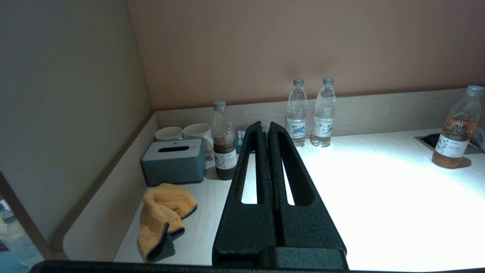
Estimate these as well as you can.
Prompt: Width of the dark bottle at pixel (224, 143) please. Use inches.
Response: Around 2.3 in across.

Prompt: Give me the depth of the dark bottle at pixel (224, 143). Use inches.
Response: Its depth is about 25.9 in.

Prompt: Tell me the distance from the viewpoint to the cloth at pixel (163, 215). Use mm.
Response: It's 519 mm away.

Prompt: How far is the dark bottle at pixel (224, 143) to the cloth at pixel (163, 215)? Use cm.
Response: Roughly 23.8 cm in a straight line.

